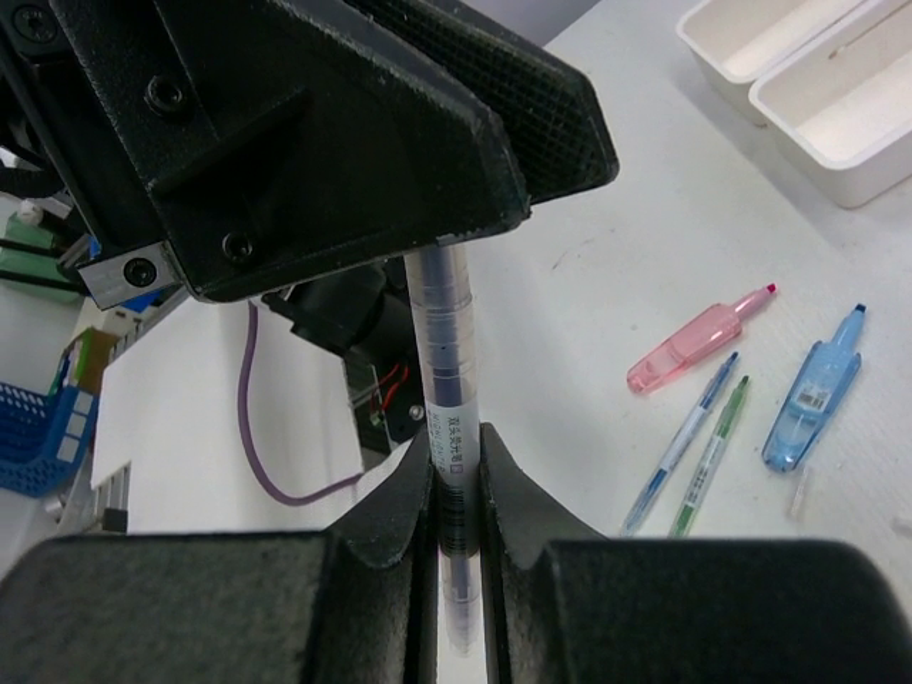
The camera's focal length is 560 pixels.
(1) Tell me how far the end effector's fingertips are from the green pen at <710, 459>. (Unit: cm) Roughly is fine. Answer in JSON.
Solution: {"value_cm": 26}
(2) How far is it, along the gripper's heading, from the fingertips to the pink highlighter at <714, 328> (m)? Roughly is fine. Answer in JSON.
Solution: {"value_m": 0.17}
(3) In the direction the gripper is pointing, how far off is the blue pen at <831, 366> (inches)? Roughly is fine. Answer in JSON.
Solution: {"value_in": 5}
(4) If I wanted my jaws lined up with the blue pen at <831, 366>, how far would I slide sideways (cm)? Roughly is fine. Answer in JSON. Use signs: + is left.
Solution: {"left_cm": -22}
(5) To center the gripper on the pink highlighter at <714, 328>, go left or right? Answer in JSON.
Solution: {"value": "right"}
